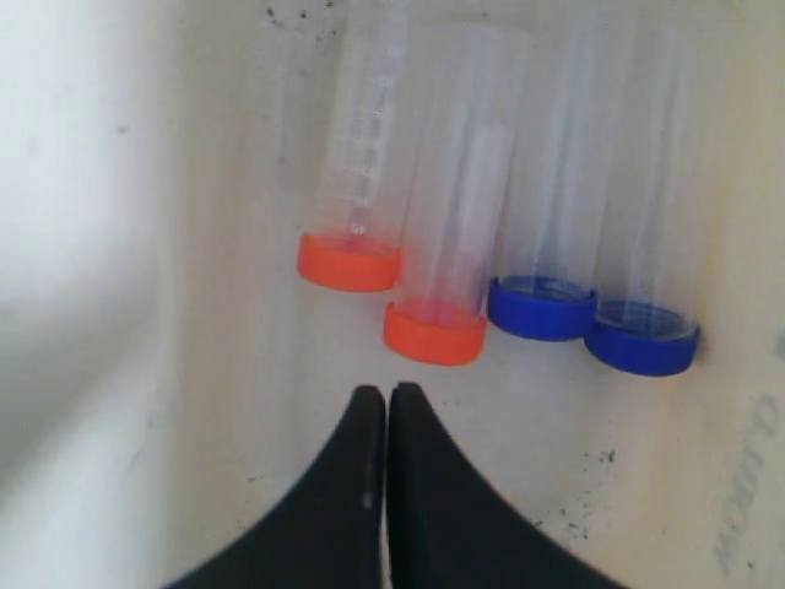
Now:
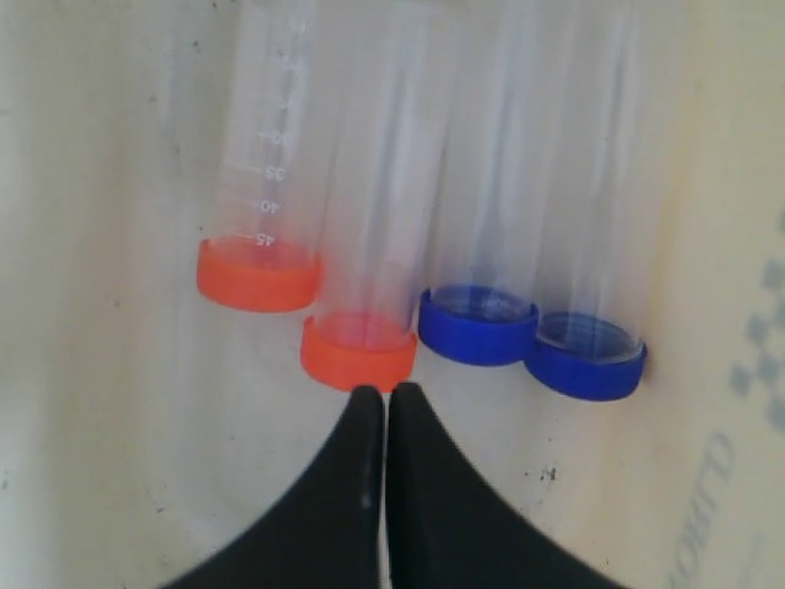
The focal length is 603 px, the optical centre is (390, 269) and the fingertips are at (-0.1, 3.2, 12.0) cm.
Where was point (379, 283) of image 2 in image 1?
[453, 269]
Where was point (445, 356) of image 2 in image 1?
[512, 333]
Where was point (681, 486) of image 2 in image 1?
[732, 452]
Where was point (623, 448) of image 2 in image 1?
[679, 425]
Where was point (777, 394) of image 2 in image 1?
out of view
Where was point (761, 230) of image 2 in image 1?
out of view
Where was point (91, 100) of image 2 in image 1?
[220, 116]
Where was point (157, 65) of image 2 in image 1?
[270, 89]
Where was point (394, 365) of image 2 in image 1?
[465, 341]
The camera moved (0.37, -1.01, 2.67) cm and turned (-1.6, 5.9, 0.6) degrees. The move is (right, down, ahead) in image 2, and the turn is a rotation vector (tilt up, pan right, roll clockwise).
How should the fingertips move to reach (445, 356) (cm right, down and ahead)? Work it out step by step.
Same point in image 1: (512, 333)
Lens distortion: small
With the camera's turn undone = (512, 333) rotated by (1.6, -5.9, -0.6) degrees = (449, 314)
Shift in y = 314 - 356 = -42 px
Pixels from centre = 314 - 269 = 45 px
Depth = (focal length * move down - pixels from centre * move ahead) / shift = (603 * (-1.01) - 45 * 2.67) / (-42) = (-609.03 - 120.15) / (-42) = -729.18 / (-42) = 17.4 cm
Right of the camera = (x - centre x) * depth / focal length = (445 - 390) * 17.4 / 603 = 1.6 cm
Down from the camera = (y - centre y) * depth / focal length = (356 - 269) * 17.4 / 603 = 2.5 cm
Offset = (right, down, depth) - fingertips = (1.6, 2.5, 17.4) - (-0.1, 3.2, 12.0) = (1.7, -0.7, 5.4) cm
If I closed now, would that point be between the fingertips? no
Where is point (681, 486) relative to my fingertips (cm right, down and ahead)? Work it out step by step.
Same point in image 1: (732, 452)
Lens distortion: small
With the camera's turn undone = (732, 452) rotated by (1.6, -5.9, -0.6) degrees = (654, 422)
Shift in y = 422 - 486 = -64 px
Pixels from centre = 422 - 269 = 153 px
Depth = (focal length * move down - pixels from centre * move ahead) / shift = (603 * (-1.01) - 153 * 2.67) / (-64) = (-609.03 - 408.51) / (-64) = -1017.54 / (-64) = 15.9 cm
Right of the camera = (x - centre x) * depth / focal length = (681 - 390) * 15.9 / 603 = 7.7 cm
Down from the camera = (y - centre y) * depth / focal length = (486 - 269) * 15.9 / 603 = 5.7 cm
Offset = (right, down, depth) - fingertips = (7.7, 5.7, 15.9) - (-0.1, 3.2, 12.0) = (7.8, 2.5, 3.9) cm
If I closed now, would that point be between the fingertips? no
